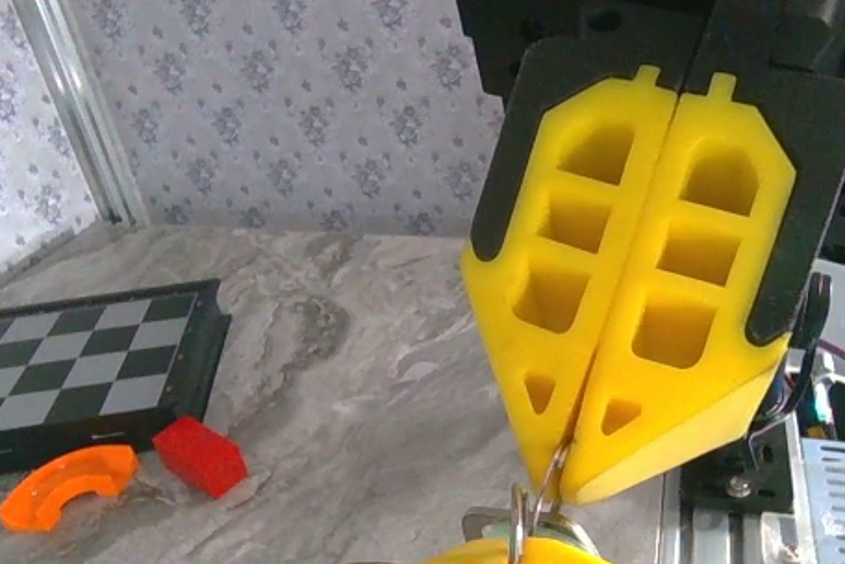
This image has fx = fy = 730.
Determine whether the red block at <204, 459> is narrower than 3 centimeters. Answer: No.
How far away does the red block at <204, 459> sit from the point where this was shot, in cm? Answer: 49.1
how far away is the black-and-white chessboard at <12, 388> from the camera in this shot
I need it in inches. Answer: 21.7
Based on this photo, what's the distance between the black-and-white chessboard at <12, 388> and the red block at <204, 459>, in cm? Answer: 18.8
